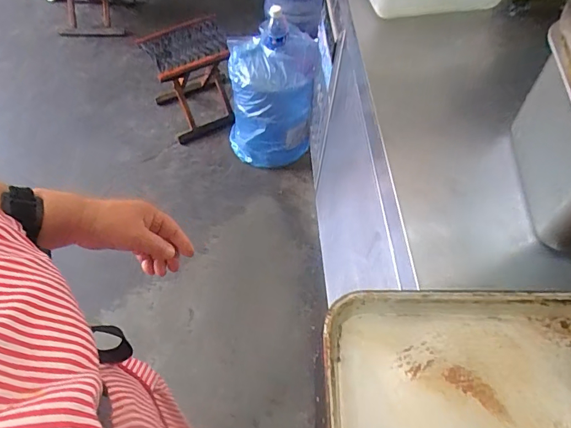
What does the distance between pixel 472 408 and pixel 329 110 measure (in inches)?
34.43

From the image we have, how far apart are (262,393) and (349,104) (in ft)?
2.671

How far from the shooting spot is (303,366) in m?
1.223

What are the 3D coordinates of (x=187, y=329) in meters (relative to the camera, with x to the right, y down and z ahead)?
(-0.302, 0.353, 1.307)

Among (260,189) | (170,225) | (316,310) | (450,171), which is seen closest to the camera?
(170,225)

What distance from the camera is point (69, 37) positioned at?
1947 millimetres

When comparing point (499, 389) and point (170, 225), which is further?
point (170, 225)

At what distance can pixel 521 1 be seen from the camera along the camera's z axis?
2.684 ft

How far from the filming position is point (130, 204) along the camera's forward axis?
455 mm

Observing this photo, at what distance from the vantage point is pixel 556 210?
532 millimetres

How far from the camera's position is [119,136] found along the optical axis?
1.727 meters

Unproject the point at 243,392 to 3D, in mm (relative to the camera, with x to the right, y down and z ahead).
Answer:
(-120, 511, 1224)

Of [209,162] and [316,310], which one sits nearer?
[316,310]

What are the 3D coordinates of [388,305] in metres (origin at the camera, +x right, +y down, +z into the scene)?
(0.090, 0.081, 0.390)

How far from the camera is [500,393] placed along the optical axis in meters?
0.366

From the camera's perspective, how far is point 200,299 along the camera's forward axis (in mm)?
1358

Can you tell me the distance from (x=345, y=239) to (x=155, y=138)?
2.676ft

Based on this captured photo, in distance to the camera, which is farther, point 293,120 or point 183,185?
point 183,185

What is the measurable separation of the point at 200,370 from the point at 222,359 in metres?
0.072

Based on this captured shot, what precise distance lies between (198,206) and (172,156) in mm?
229

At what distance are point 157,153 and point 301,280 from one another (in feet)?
2.429

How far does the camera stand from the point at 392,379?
369 millimetres

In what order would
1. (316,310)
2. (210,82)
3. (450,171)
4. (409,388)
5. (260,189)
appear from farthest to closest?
(210,82) → (260,189) → (316,310) → (450,171) → (409,388)
